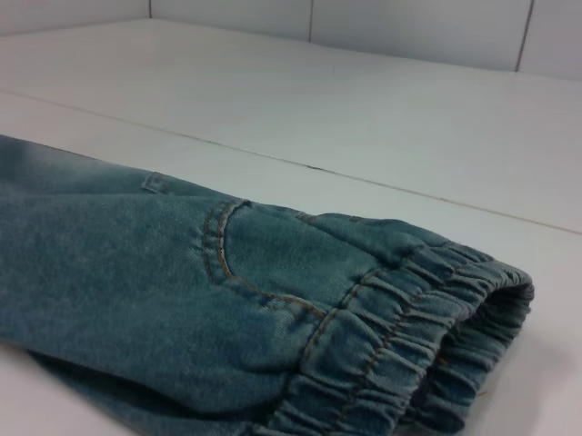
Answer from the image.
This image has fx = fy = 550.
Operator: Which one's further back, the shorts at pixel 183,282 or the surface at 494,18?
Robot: surface at 494,18
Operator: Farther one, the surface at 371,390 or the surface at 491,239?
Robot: surface at 491,239
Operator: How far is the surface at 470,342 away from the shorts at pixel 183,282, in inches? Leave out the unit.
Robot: 5.8
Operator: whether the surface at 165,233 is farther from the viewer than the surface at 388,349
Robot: yes
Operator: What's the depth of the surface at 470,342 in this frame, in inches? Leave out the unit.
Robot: 10.8
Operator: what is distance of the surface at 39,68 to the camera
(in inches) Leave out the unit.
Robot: 28.7
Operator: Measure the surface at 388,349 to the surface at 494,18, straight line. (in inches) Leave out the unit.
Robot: 31.5
